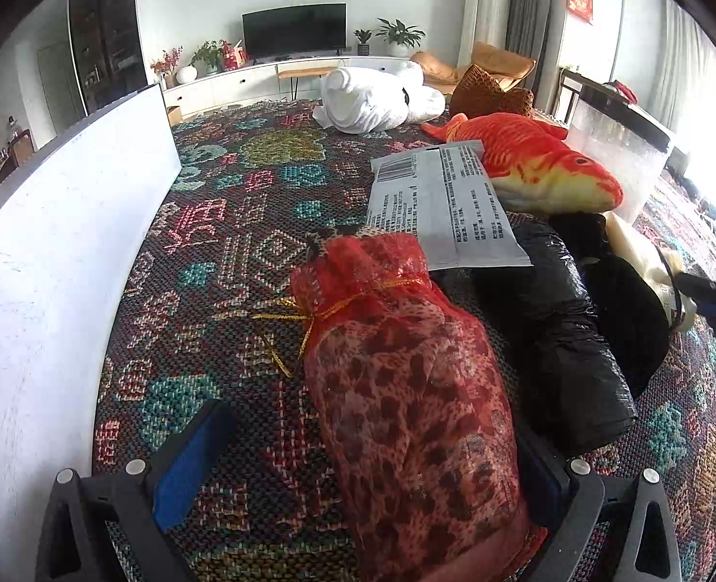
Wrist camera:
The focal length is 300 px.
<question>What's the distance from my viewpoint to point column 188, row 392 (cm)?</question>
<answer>11.2 centimetres or so.</answer>
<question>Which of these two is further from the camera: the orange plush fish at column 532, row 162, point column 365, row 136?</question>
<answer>I'd go with point column 365, row 136.</answer>
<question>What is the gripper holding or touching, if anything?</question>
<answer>A red drawstring pouch with something spotted inside is between the gripper's jaws, and it seems to be touching the right one.</answer>
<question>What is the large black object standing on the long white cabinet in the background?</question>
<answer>A flat-screen television</answer>
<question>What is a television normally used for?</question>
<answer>It is used for watching shows, films and other video.</answer>
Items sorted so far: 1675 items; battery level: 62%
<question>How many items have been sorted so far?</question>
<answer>1675 items have been sorted so far.</answer>
